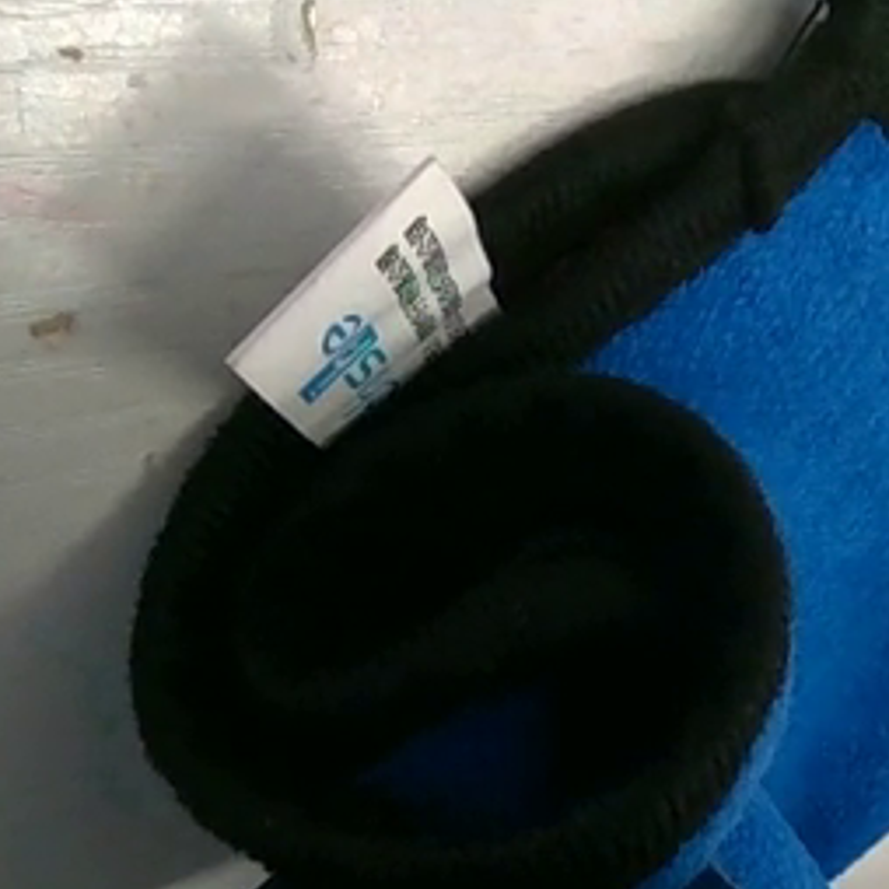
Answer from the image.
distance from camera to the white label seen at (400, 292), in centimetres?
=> Around 11.6 centimetres
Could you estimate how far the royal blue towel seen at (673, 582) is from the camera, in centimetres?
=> Around 11.5 centimetres
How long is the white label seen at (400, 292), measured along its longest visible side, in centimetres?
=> Around 2.3 centimetres
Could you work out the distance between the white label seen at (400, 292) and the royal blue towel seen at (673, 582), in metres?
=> Around 0.034 metres
